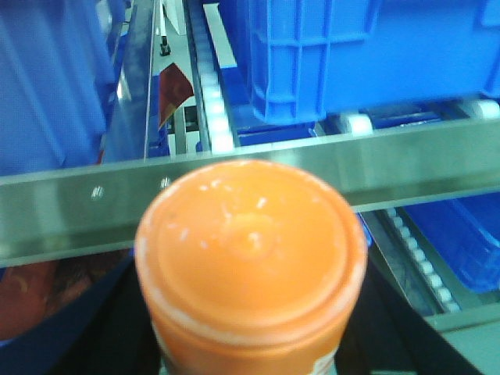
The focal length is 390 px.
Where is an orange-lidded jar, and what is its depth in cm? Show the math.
Position in the image: (250, 242)
Edge pixels: (136, 267), (366, 267)
Size in the image = 366 − 136 = 230 px
Real size ≈ 4.8 cm
Depth = focal length × real size / size in the image = 390 × 4.8 / 230 = 8.1 cm
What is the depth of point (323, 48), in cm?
35.6
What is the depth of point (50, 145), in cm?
31.8
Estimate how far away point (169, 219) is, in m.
0.088
